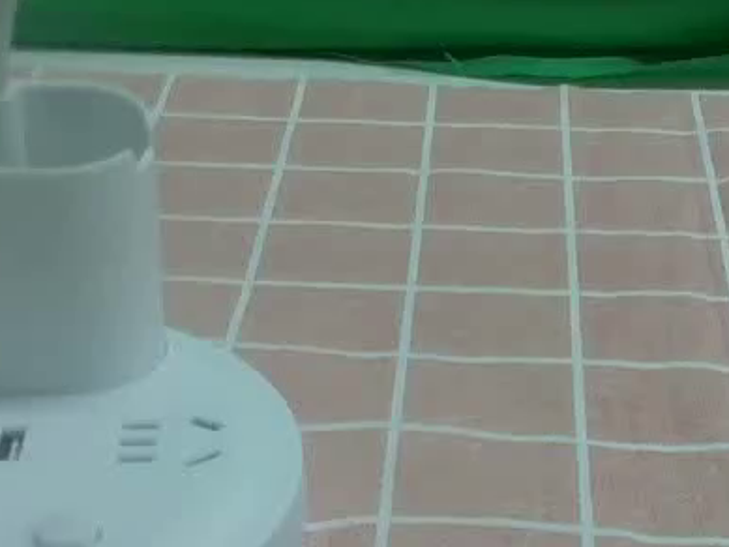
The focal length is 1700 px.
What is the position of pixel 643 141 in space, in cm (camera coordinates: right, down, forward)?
(9.5, -4.5, 58.3)

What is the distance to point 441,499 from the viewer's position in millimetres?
402

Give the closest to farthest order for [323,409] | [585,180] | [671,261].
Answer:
1. [323,409]
2. [671,261]
3. [585,180]

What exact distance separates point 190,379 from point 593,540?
0.100 metres

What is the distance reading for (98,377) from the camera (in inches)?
15.29

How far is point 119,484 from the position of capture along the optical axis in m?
0.358

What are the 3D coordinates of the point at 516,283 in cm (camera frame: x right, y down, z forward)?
(4.4, 0.3, 49.5)

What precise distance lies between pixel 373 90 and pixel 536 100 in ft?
0.193

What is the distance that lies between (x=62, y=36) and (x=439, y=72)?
0.461 feet

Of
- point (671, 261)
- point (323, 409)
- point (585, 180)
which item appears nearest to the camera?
point (323, 409)

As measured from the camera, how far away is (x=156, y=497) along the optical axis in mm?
355

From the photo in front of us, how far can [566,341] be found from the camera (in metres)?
0.465

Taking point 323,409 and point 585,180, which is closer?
point 323,409

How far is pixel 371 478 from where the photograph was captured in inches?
16.08

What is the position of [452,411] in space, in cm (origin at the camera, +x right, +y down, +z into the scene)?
(2.2, 3.5, 43.6)

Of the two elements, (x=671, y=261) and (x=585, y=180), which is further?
(x=585, y=180)

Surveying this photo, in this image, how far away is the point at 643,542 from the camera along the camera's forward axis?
0.386m

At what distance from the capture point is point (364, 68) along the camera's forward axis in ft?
2.103

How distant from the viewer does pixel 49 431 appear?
1.232ft

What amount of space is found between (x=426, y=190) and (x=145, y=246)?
18.0 cm

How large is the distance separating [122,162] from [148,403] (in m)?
0.055

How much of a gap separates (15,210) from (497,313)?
0.159 metres
